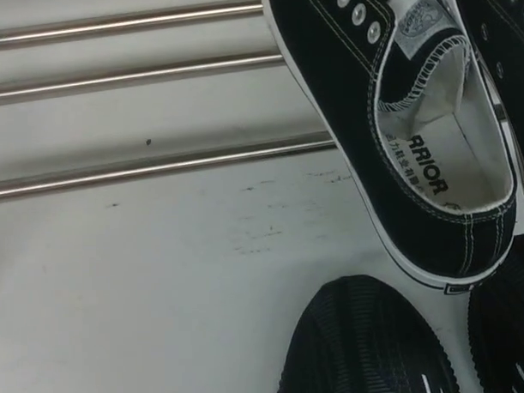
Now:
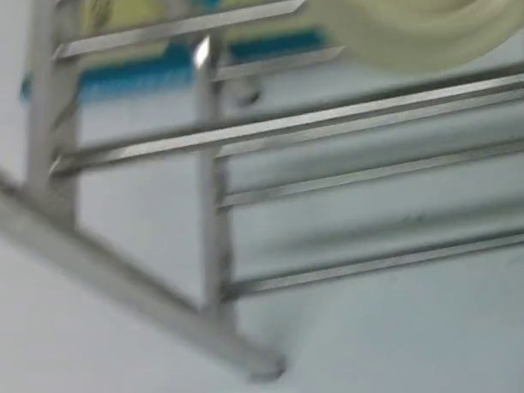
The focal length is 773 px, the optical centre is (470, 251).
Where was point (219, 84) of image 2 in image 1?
out of view
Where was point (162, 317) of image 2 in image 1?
out of view
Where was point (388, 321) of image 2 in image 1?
[102, 246]
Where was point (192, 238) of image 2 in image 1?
out of view
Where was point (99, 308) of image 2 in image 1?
out of view
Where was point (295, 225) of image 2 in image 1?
out of view
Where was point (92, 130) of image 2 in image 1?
out of view
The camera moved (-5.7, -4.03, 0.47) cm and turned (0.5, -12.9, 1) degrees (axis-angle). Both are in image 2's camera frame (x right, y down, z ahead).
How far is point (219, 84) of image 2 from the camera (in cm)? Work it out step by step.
Same point in image 1: out of view, so can't triangulate
Estimated depth ≈ 52.3 cm
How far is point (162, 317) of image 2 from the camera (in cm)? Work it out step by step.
Same point in image 1: out of view, so can't triangulate
Estimated depth ≈ 37.4 cm
